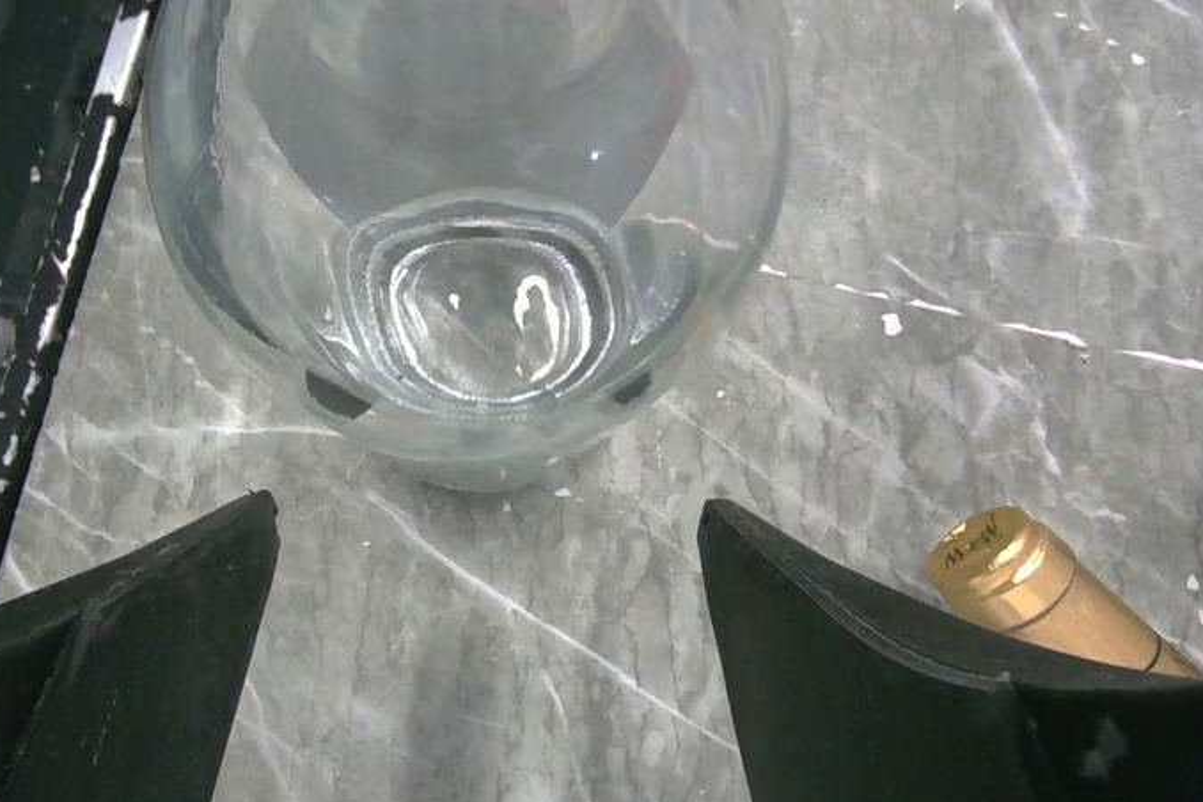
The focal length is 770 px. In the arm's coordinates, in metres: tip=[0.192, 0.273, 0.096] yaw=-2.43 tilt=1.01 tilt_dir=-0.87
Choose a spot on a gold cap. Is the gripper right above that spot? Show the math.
Gold cap: pixel (1017, 586)
Where the gripper would land: (490, 522)
Gap right in the image ≈ 0.122 m
Gap up in the image ≈ -0.016 m
Image right, in the arm's axes = (cos(yaw), sin(yaw)) = (cos(-2.43), sin(-2.43)) = (-0.757, -0.653)
Image up, in the arm's axes = (-sin(yaw), cos(yaw)) = (0.653, -0.757)
Move = gap right × image right + gap up × image up = 0.122 × (-0.757, -0.653) + (-0.016) × (0.653, -0.757) = (-0.103, -0.068) m
New position = tip + move = (0.192, 0.273) + (-0.103, -0.068) = (0.089, 0.205) m
Distance to move = √((-0.103)² + (-0.068)²) = 0.123 m
Lined up (within 0.02 m)? 0.123 ≥ 0.02, so no
